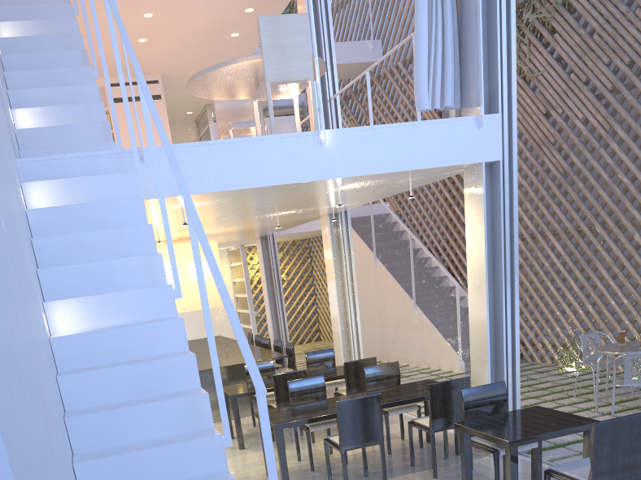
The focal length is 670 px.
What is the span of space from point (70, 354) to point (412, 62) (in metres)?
5.44

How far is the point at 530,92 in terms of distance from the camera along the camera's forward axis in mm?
5406

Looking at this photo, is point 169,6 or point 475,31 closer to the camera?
point 475,31

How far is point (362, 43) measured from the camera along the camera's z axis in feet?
23.4

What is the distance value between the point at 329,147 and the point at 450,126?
1.64ft

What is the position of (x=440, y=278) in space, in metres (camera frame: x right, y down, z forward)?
(1.04, 0.33, 6.23)

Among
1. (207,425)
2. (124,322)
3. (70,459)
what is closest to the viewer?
(70,459)

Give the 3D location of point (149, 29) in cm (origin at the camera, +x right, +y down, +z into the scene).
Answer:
(-117, -132, 542)

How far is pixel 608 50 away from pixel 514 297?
7.62 feet

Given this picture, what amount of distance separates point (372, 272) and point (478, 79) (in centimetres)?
347

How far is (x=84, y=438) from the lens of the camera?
1609mm

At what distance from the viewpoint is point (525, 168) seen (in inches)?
214

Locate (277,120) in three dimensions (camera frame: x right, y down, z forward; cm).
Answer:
(-25, -62, 437)

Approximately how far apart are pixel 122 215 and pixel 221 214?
129 centimetres

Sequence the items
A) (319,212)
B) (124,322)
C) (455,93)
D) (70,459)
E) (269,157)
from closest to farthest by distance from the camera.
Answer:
(70,459) → (124,322) → (269,157) → (455,93) → (319,212)

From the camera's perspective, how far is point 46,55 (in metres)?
3.43

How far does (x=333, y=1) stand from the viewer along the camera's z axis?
803 centimetres

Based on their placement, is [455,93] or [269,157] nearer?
[269,157]

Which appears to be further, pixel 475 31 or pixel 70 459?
pixel 475 31

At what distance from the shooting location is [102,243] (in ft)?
7.24

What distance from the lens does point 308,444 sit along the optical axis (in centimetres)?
310

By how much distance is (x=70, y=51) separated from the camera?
3.46 metres

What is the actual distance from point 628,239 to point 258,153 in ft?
9.60
